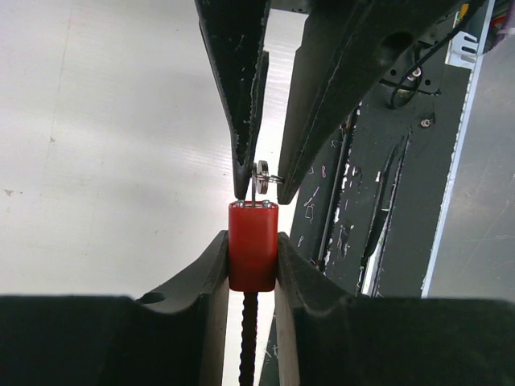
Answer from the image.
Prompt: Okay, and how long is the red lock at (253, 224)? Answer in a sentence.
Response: End to end, the red lock at (253, 224) spans about 3.0 cm.

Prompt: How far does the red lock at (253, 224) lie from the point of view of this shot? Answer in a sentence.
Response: The red lock at (253, 224) has a depth from the camera of 10.9 cm.

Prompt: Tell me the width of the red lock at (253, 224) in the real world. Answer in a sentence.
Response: The span of the red lock at (253, 224) from edge to edge is 1.7 cm.

